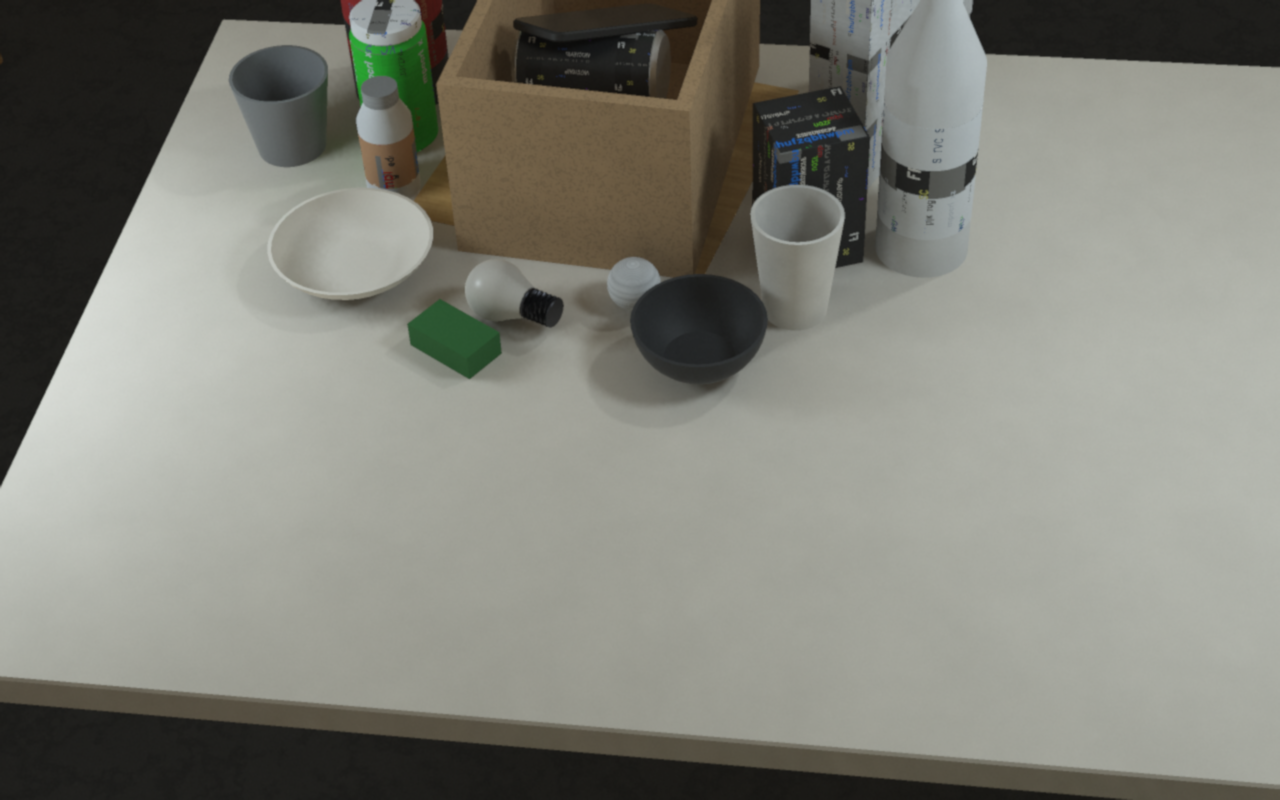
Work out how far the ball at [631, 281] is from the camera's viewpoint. 1.60 m
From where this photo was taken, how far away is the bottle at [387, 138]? 1.70 m
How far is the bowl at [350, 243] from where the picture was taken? 1.70 m
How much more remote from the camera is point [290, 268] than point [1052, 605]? 0.26 m
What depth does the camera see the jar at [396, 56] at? 1.71 m
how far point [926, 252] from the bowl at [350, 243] 0.48 m
